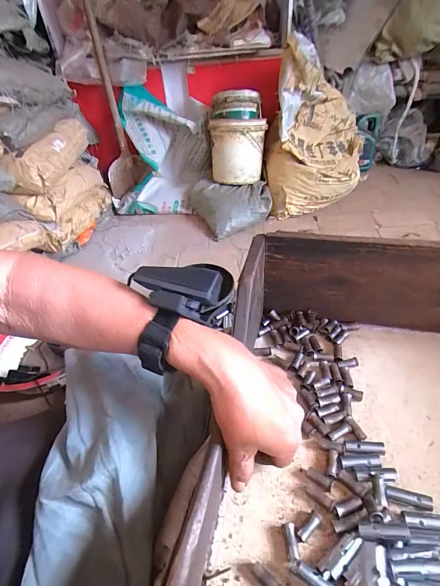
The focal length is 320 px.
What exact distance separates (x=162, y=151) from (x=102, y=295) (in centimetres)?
144.4

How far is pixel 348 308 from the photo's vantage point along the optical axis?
1.386 feet

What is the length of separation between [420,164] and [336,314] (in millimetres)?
2051

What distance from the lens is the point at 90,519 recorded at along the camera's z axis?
287mm

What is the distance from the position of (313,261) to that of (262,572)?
0.304m

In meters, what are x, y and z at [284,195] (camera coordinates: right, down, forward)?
(0.300, -0.450, 1.460)

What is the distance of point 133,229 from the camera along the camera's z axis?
5.100 feet

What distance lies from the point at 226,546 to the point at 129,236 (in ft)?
4.724

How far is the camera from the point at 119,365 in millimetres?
356

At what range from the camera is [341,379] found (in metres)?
0.371

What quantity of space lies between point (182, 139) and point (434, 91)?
1559 mm

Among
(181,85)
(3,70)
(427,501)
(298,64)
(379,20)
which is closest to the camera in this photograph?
(427,501)

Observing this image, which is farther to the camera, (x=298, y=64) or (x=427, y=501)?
(x=298, y=64)

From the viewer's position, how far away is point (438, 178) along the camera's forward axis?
1747mm

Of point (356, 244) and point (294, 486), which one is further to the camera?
point (356, 244)

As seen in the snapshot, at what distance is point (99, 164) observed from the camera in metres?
1.643

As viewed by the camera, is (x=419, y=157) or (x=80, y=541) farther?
(x=419, y=157)

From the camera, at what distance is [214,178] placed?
1.575 meters

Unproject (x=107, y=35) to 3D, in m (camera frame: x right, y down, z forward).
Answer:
(-0.450, -1.034, 1.273)

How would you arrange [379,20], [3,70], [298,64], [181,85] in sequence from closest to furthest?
[3,70]
[298,64]
[181,85]
[379,20]

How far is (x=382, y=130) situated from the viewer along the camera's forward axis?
2071mm

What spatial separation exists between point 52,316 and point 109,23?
146.6 centimetres

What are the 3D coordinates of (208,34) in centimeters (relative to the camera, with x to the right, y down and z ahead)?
(-6.0, -131.2, 160.7)
